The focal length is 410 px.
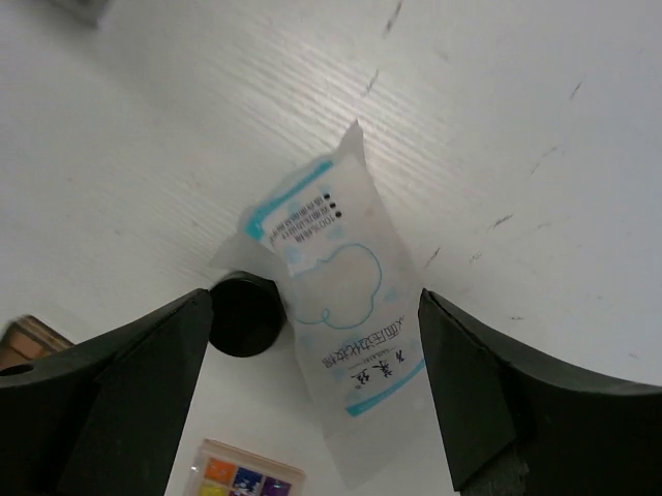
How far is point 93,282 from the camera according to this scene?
0.249m

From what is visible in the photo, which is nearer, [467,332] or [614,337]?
[467,332]

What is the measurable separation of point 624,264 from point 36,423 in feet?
0.916

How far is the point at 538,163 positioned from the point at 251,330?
0.184 meters

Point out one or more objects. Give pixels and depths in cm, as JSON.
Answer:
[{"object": "worktop", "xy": [517, 124], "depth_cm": 22.2}, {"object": "black pot", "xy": [243, 310], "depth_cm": 21.5}, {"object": "white packet", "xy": [341, 310], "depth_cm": 19.4}]

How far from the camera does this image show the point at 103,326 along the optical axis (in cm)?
25.4

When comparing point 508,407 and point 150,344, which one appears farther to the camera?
point 150,344

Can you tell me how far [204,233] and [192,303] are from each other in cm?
11.8

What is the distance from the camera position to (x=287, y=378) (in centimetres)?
25.7

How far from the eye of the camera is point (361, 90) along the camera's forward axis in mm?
222

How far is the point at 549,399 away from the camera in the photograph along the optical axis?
6.1cm

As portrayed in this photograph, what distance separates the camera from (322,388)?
208mm

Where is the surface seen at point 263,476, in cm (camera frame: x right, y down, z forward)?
(-4.5, 14.8, 26.6)

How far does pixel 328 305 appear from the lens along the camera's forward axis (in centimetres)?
19.4

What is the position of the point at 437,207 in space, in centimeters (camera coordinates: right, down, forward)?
(6.1, -2.7, 23.3)

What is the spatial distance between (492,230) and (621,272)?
81mm

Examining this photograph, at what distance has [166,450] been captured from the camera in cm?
11.0

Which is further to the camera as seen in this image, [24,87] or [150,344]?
[24,87]
